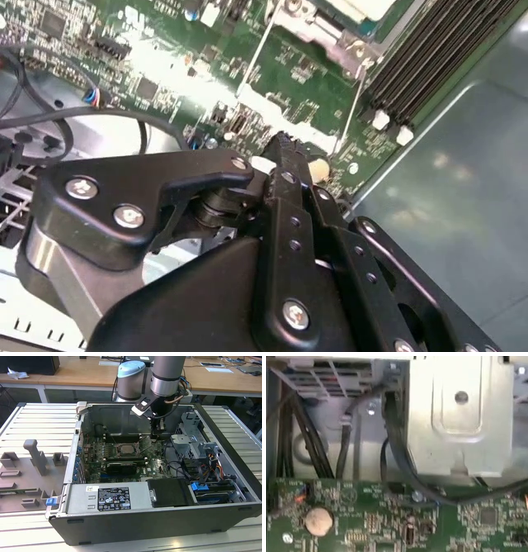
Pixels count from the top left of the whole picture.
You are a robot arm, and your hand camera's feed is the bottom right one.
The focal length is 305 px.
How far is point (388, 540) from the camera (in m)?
0.22
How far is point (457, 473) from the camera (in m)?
0.14
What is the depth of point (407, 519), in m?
0.21
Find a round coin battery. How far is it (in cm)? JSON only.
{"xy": [318, 520], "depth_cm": 21.7}
